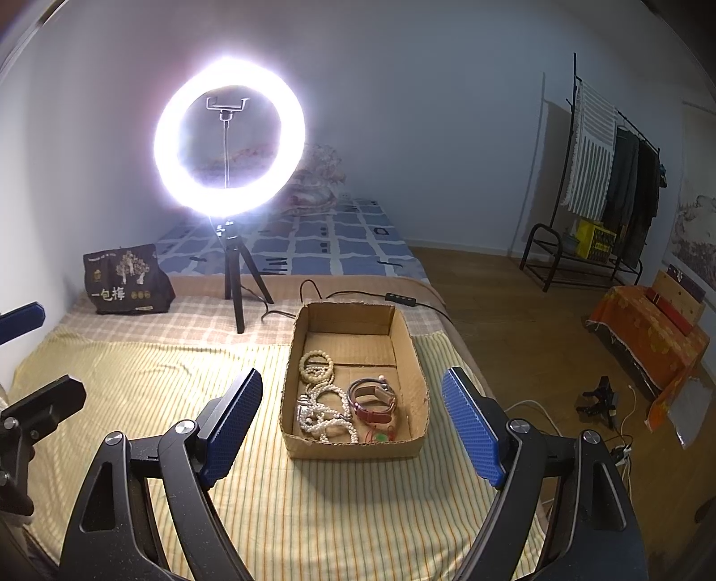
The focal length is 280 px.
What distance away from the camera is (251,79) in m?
0.299

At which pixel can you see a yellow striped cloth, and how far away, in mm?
(179, 380), 365 mm

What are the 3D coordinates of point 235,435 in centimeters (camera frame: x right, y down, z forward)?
(-4.2, 5.0, 8.4)

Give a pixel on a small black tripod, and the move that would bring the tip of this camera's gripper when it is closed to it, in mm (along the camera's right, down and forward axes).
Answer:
(237, 286), offset (-214, -56, 355)

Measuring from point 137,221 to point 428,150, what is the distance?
1.622 meters

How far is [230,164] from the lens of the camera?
38.6 centimetres

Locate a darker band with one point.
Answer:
[365, 383]

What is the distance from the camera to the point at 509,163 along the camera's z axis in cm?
154.5

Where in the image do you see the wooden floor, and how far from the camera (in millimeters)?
[515,335], 1084 millimeters

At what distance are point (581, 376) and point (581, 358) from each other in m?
0.150

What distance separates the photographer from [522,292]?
4.705 ft

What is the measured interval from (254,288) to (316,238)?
405 mm

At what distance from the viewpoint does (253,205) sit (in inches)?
16.96

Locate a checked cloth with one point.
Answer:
(188, 322)

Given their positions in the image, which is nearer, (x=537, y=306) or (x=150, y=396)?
(x=150, y=396)

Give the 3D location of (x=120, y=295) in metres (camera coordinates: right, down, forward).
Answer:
(-0.521, -0.003, 0.458)

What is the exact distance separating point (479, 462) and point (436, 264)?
5.468ft

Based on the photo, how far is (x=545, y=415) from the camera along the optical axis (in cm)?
69.8

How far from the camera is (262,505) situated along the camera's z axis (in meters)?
0.233

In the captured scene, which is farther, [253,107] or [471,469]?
[253,107]

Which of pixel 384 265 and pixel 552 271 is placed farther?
pixel 552 271

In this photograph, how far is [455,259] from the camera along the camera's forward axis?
5.727 feet
